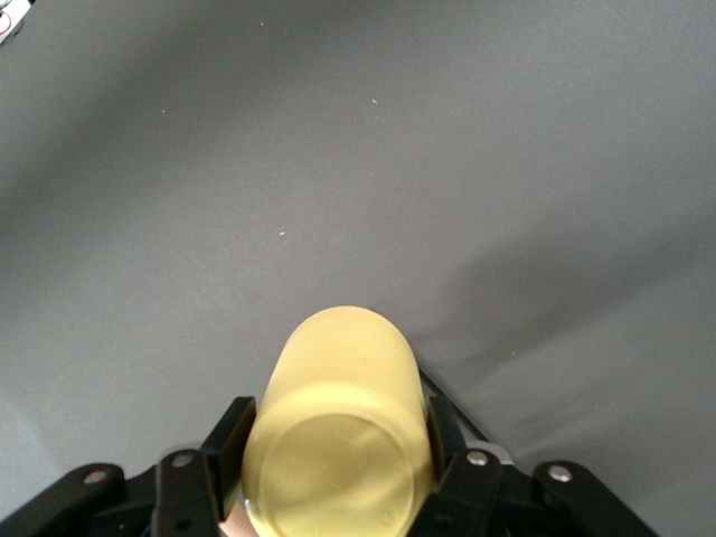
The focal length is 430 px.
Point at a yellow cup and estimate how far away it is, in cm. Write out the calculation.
Location: (339, 463)
Endpoints: (255, 421), (425, 421)
Size in the image = 425 - 255 = 170 px
True size ≈ 5.1 cm
Distance = focal length · true size / size in the image = 430 · 5.1 / 170 = 12.9 cm
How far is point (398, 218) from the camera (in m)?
0.344
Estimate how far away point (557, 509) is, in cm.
9.8
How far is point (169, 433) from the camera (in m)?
0.421
